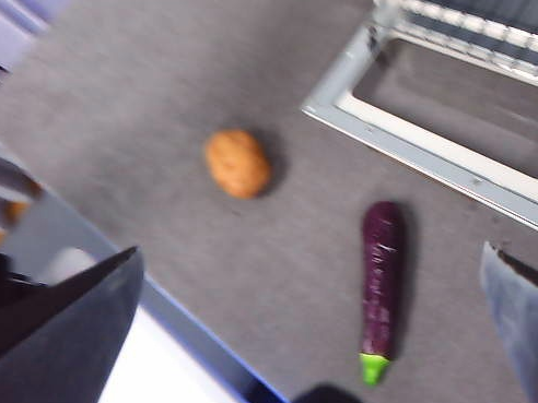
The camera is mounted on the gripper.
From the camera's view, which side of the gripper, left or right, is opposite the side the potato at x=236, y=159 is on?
Right.
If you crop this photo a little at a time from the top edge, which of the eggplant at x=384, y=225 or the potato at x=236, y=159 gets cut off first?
The potato.
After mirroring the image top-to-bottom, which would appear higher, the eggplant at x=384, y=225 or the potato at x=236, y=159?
The eggplant.
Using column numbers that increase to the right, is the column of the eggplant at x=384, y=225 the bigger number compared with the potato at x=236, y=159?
Yes.
